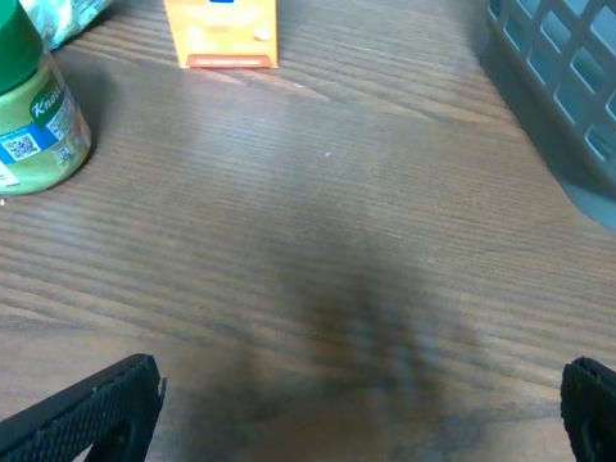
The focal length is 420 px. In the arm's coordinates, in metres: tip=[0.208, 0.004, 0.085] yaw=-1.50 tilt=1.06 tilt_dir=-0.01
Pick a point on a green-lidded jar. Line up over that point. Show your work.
Green-lidded jar: pixel (18, 139)
Spot straight below the gripper: (324, 440)
Offset right in the image ≈ -0.152 m
Offset up in the image ≈ 0.116 m
Image right, in the arm's axes = (cos(yaw), sin(yaw)) = (cos(-1.50), sin(-1.50)) = (0.071, -0.997)
Image up, in the arm's axes = (-sin(yaw), cos(yaw)) = (0.997, 0.071)
Move = offset right × image right + offset up × image up = -0.152 × (0.071, -0.997) + 0.116 × (0.997, 0.071) = (0.105, 0.160) m
Goal = tip + move = (0.208, 0.004) + (0.105, 0.160) = (0.313, 0.164) m
Length of the move = √(0.105² + 0.160²) = 0.191 m
Lined up before moving (within 0.02 m)? 0.191 ≥ 0.02, so no
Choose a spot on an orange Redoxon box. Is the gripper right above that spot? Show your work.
Orange Redoxon box: pixel (223, 30)
Spot straight below the gripper: (324, 440)
Offset right in the image ≈ -0.082 m
Offset up in the image ≈ 0.234 m
Image right, in the arm's axes = (cos(yaw), sin(yaw)) = (cos(-1.50), sin(-1.50)) = (0.071, -0.997)
Image up, in the arm's axes = (-sin(yaw), cos(yaw)) = (0.997, 0.071)
Move = offset right × image right + offset up × image up = -0.082 × (0.071, -0.997) + 0.234 × (0.997, 0.071) = (0.227, 0.098) m
Goal = tip + move = (0.208, 0.004) + (0.227, 0.098) = (0.435, 0.102) m
Length of the move = √(0.227² + 0.098²) = 0.247 m
Lined up (within 0.02 m)? 0.247 ≥ 0.02, so no
